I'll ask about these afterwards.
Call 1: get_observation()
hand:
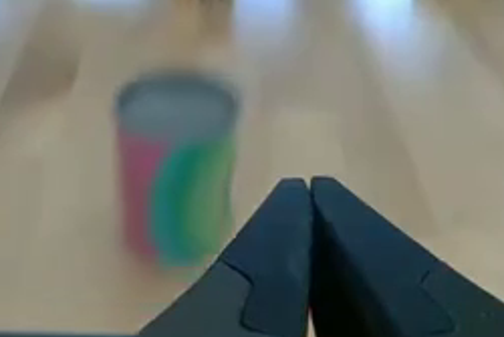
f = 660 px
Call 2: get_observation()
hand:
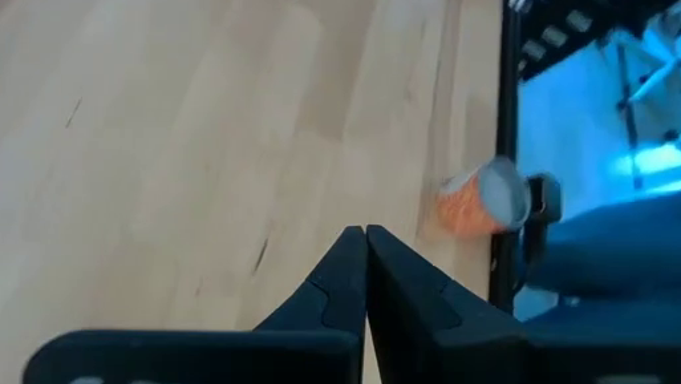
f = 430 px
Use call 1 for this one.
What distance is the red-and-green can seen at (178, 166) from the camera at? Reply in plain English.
The camera sees the red-and-green can seen at (178, 166) at a depth of 31.2 centimetres.
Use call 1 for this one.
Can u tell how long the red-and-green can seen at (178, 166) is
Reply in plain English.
Lengthwise, the red-and-green can seen at (178, 166) comes in at around 10.4 centimetres.
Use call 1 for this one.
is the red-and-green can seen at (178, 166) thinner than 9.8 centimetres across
Yes
